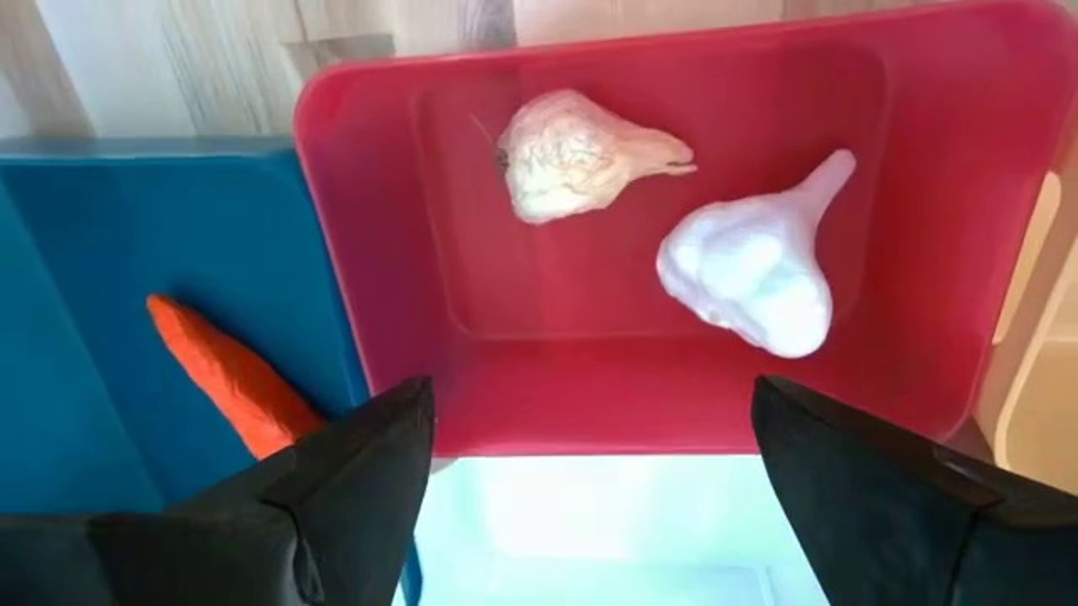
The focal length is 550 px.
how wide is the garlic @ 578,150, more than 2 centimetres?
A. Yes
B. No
A.
